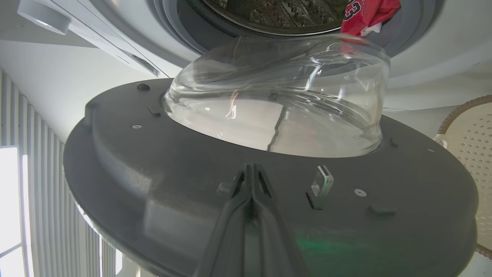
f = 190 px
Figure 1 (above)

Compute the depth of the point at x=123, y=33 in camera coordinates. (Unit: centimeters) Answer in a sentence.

In this image, the depth of the point at x=123, y=33 is roughly 24.2 cm.

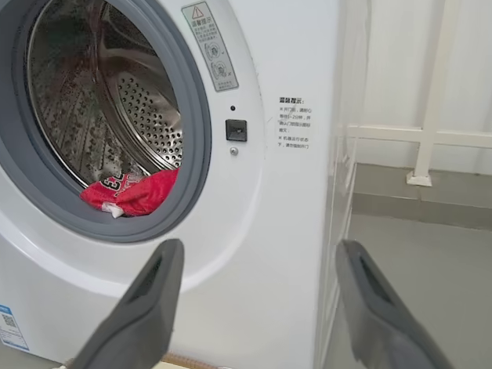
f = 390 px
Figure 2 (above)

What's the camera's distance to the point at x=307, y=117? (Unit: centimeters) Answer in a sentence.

Relative to the camera, the point at x=307, y=117 sits at a depth of 35.6 cm.

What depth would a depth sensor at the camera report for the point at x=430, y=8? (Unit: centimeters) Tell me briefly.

The point at x=430, y=8 sits 114.9 cm from the camera.

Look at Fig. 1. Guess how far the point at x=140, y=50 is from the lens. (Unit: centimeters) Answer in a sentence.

Judging by eye, the point at x=140, y=50 is 28.8 cm from the camera.

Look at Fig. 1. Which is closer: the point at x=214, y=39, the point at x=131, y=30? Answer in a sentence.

Between the point at x=214, y=39 and the point at x=131, y=30, the one more in the foreground is the point at x=131, y=30.

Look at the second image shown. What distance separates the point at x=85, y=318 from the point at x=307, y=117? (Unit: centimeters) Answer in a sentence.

The segment joining the point at x=85, y=318 and the point at x=307, y=117 has a length of 47.1 cm.

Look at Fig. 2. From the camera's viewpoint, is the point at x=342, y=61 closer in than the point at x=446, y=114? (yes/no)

Yes

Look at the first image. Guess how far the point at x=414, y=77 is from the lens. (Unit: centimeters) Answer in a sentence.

In camera coordinates, the point at x=414, y=77 has a depth of 28.8 cm.

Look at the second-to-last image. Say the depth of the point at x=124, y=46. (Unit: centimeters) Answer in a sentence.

Judging by eye, the point at x=124, y=46 is 28.5 cm from the camera.

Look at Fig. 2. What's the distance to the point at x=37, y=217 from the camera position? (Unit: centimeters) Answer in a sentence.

Relative to the camera, the point at x=37, y=217 sits at a depth of 56.1 cm.

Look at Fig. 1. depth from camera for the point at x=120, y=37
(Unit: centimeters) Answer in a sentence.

The camera sees the point at x=120, y=37 at a depth of 25.6 cm.

